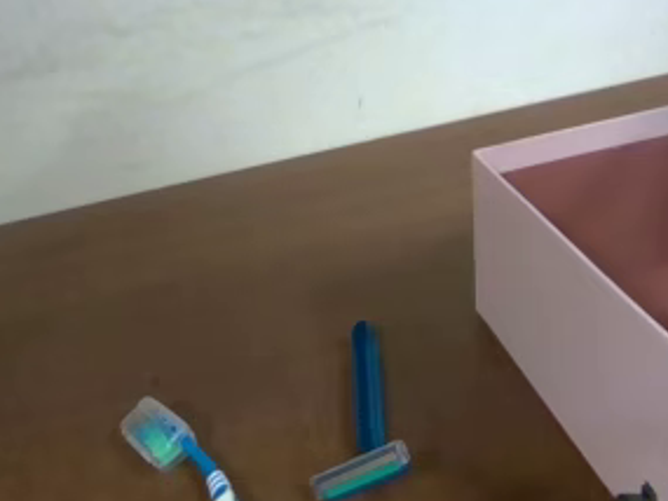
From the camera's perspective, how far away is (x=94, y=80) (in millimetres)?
568

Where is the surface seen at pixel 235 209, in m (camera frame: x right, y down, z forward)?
(-0.074, -0.030, 0.564)

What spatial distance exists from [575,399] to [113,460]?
206 mm

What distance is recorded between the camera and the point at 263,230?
52.9 centimetres

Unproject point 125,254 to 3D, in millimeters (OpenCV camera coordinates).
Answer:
(-149, 2, 528)

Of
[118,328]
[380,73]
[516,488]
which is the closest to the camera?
[516,488]

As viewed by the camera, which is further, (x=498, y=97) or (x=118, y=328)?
(x=498, y=97)

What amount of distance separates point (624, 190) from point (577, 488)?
0.16 meters

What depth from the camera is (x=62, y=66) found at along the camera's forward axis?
558 millimetres

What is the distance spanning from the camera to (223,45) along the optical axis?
22.81 inches

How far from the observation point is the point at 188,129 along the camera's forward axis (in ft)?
1.98

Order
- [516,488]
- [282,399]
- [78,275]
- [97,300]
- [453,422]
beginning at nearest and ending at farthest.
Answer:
[516,488]
[453,422]
[282,399]
[97,300]
[78,275]

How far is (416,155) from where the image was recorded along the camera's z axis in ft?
1.98

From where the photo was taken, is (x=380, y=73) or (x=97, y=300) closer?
(x=97, y=300)

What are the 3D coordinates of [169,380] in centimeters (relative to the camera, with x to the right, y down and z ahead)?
(-8.8, 6.9, 39.6)

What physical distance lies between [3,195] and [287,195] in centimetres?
23.3

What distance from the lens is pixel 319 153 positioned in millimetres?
635

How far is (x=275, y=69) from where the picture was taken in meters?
0.60

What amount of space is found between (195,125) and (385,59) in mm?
159

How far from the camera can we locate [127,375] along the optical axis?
0.41 m

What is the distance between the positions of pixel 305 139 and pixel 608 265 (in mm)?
287

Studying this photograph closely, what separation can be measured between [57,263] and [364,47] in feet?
0.94

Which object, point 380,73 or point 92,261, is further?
point 380,73
